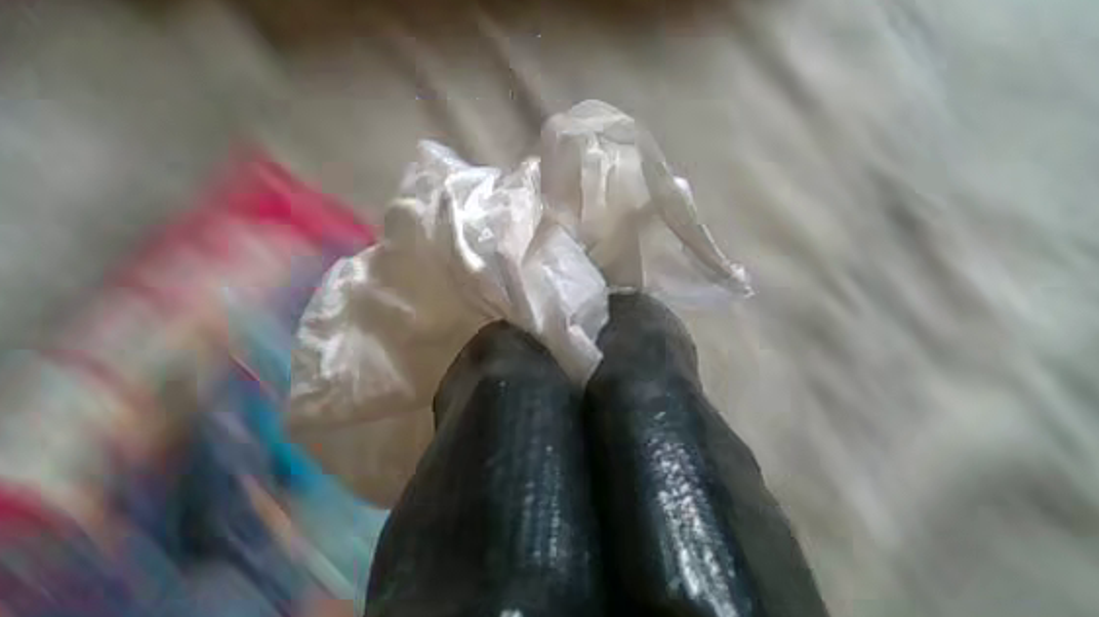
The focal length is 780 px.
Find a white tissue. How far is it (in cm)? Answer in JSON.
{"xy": [451, 258], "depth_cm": 9.6}
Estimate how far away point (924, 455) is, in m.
0.271
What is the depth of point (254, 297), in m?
0.261
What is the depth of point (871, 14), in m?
0.352
